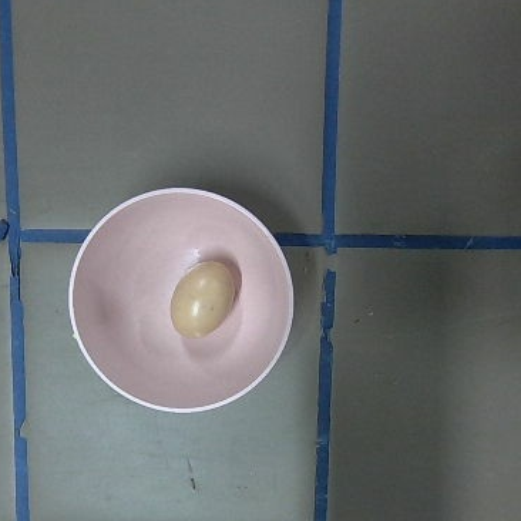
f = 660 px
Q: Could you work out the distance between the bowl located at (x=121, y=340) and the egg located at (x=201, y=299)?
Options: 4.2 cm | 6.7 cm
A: 6.7 cm
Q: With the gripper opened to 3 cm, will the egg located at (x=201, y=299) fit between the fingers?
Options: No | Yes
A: No
